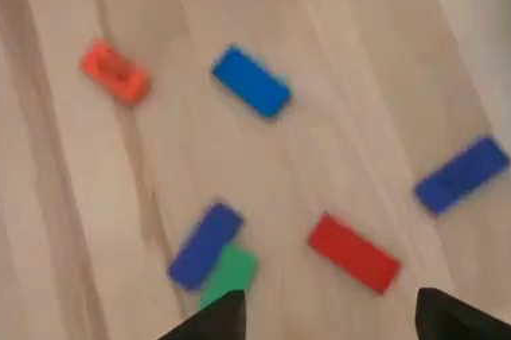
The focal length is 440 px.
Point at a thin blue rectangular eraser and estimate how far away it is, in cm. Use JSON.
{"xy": [261, 89], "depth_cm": 24.3}
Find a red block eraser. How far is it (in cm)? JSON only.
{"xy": [371, 265], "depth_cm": 22.5}
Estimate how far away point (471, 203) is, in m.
0.23
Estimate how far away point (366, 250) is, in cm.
22.7
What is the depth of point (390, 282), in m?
0.22
